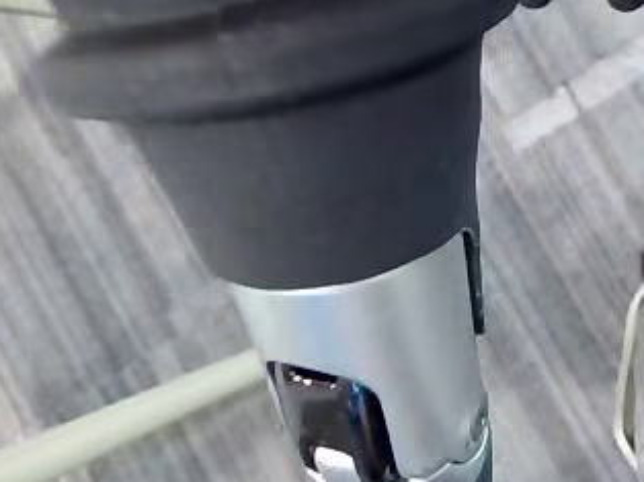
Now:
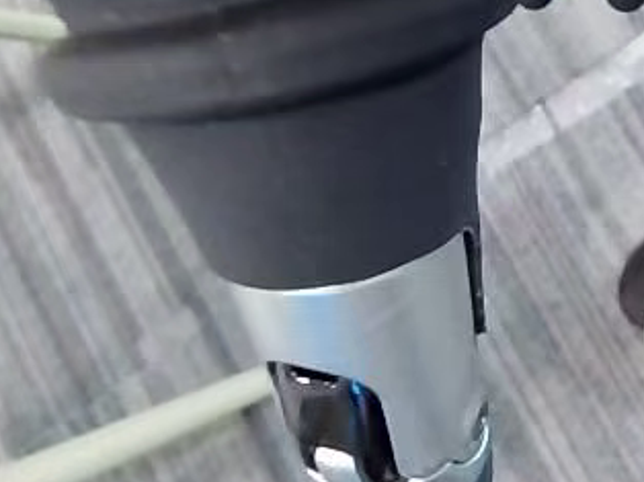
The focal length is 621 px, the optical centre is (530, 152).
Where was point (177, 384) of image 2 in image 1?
[209, 352]
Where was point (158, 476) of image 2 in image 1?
[190, 438]
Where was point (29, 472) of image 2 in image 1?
[92, 428]
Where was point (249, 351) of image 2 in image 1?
hidden
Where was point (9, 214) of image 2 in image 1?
[35, 187]
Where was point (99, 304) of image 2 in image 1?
[129, 275]
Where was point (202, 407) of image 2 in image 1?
[241, 370]
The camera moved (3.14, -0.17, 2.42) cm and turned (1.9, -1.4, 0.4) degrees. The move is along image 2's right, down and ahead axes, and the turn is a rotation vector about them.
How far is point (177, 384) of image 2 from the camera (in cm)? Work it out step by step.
In image 1: (209, 352)
Lens distortion: small
With the camera's turn undone = (209, 352) rotated by (-1.9, 1.4, -0.4) degrees = (226, 375)
Disparity in x = 226 − 177 = 49 px
Pixels from centre = 226 − 530 = -304 px
Depth = (focal length × move right − pixels from centre × move ahead) ÷ disparity = (621 × 3.14 − (-304) × 2.42) ÷ 49 = (1949.94 − (-735.68)) ÷ 49 = 2685.62 ÷ 49 = 54.8 cm
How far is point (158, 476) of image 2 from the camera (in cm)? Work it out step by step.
In image 1: (190, 438)
Lens distortion: small
With the camera's turn undone = (190, 438) rotated by (-1.9, 1.4, -0.4) degrees = (206, 462)
Disparity in x = 206 − 158 = 48 px
Pixels from centre = 206 − 530 = -324 px
Depth = (focal length × move right − pixels from centre × move ahead) ÷ disparity = (621 × 3.14 − (-324) × 2.42) ÷ 48 = (1949.94 − (-784.08)) ÷ 48 = 2734.02 ÷ 48 = 57.0 cm
